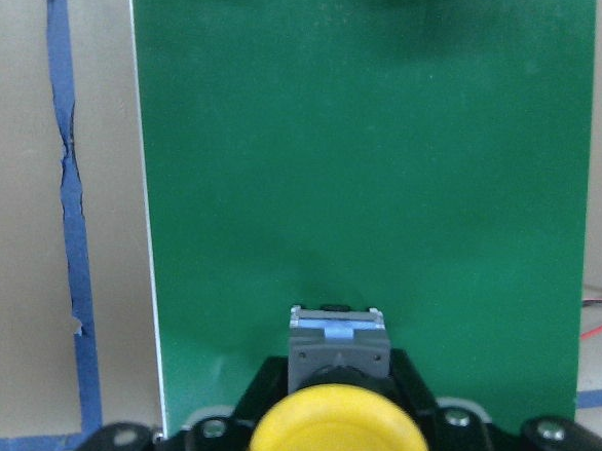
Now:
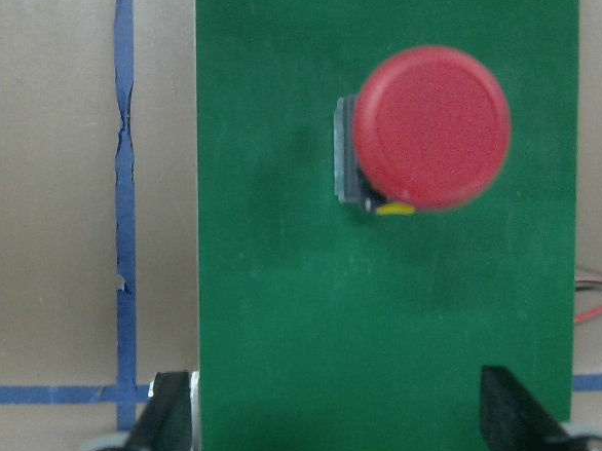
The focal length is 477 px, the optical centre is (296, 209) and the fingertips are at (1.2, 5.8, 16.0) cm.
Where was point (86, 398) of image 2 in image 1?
[50, 447]
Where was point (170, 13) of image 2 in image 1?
[112, 18]
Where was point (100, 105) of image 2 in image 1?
[37, 129]
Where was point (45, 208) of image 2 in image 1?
out of view
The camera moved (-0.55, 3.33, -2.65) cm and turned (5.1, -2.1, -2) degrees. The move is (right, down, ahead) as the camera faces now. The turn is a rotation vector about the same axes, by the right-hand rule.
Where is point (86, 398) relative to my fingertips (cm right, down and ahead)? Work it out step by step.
Match in image 1: (50, 447)
Lens distortion: small
Without the rotation = (50, 447) rotated by (-5.1, 2.1, 2) degrees = (51, 489)
Parallax in y = 489 − 398 = 91 px
Pixels from centre = 489 − 209 = 280 px
Depth = (focal length × move down − pixels from centre × move ahead) / parallax = (477 × 3.33 − 280 × (-2.65)) / 91 = (1588.41 − (-742)) / 91 = 2330.41 / 91 = 25.6 cm
Right of the camera = (x − centre x) × depth / focal length = (86 − 296) × 25.6 / 477 = -11.3 cm
Down from the camera = (y − centre y) × depth / focal length = (398 − 209) × 25.6 / 477 = 10.1 cm
Offset = (right, down, depth) − fingertips = (-11.3, 10.1, 25.6) − (1.2, 5.8, 16.0) = (-12.5, 4.3, 9.6) cm
Would closing now pinch that exact spot? no
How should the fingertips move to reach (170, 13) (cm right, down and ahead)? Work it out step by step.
Match in image 1: (112, 18)
Lens distortion: small
Without the rotation = (112, 18) rotated by (-5.1, 2.1, 2) degrees = (143, 62)
Parallax in y = 62 − 13 = 49 px
Pixels from centre = 62 − 209 = -147 px
Depth = (focal length × move down − pixels from centre × move ahead) / parallax = (477 × 3.33 − (-147) × (-2.65)) / 49 = (1588.41 − 389.55) / 49 = 1198.86 / 49 = 24.5 cm
Right of the camera = (x − centre x) × depth / focal length = (170 − 296) × 24.5 / 477 = -6.5 cm
Down from the camera = (y − centre y) × depth / focal length = (13 − 209) × 24.5 / 477 = -10.1 cm
Offset = (right, down, depth) − fingertips = (-6.5, -10.1, 24.5) − (1.2, 5.8, 16.0) = (-7.7, -15.9, 8.5) cm
Would closing now pinch that exact spot? no
